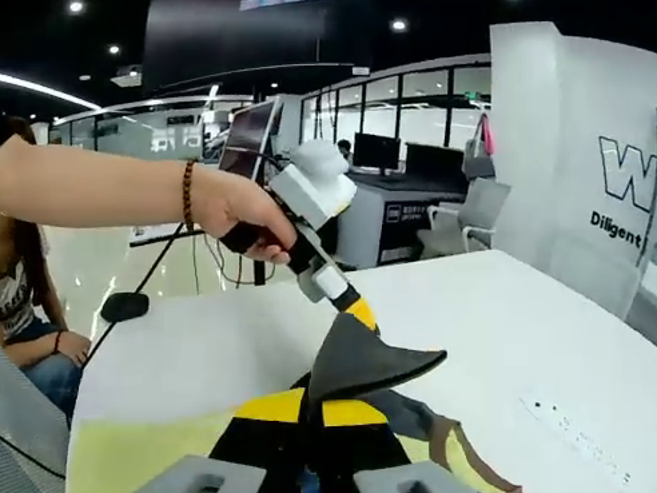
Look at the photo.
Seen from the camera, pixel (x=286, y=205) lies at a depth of 25.8 centimetres.
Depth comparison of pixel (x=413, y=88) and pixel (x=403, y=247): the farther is pixel (x=413, y=88).
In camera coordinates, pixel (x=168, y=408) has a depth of 24.8 centimetres.
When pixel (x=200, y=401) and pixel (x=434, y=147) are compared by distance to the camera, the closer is pixel (x=200, y=401).
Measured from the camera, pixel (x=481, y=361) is 37.5 centimetres away.
